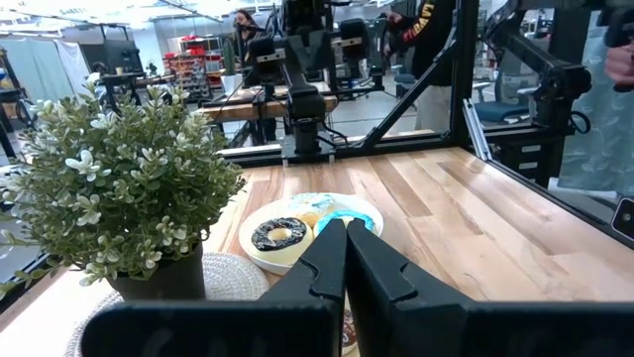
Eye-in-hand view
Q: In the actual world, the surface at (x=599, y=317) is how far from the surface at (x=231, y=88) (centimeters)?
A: Approx. 250.2 centimeters
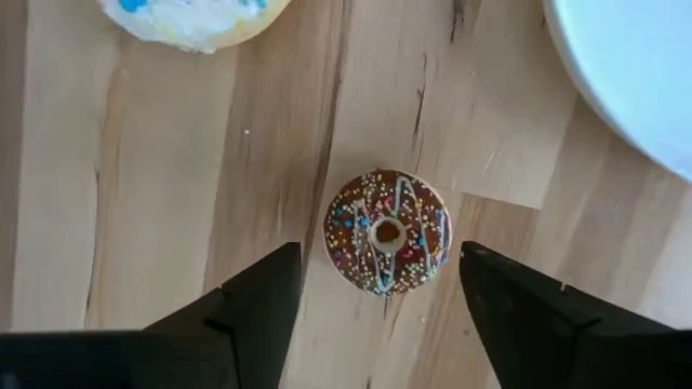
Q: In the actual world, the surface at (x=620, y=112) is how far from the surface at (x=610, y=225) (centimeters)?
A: Approx. 5.2 centimeters
